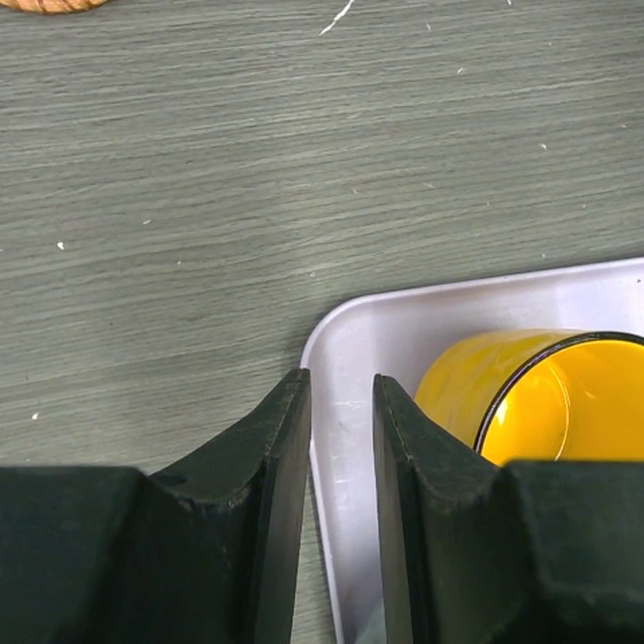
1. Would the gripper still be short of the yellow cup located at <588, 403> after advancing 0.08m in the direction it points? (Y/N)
N
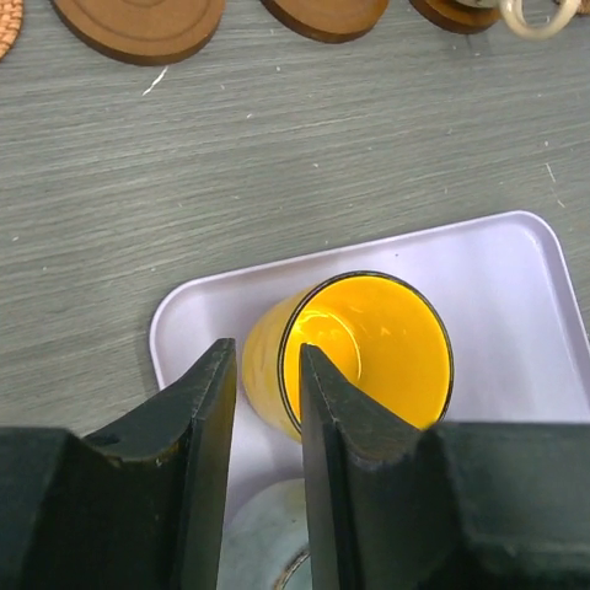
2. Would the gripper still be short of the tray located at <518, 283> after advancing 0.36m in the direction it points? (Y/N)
N
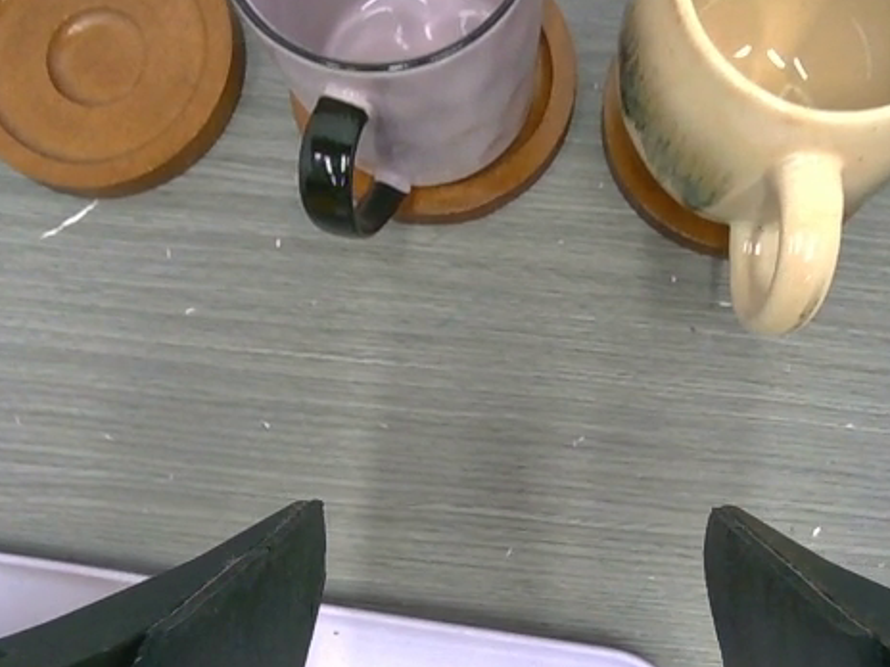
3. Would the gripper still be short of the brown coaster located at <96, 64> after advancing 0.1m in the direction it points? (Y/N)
Y
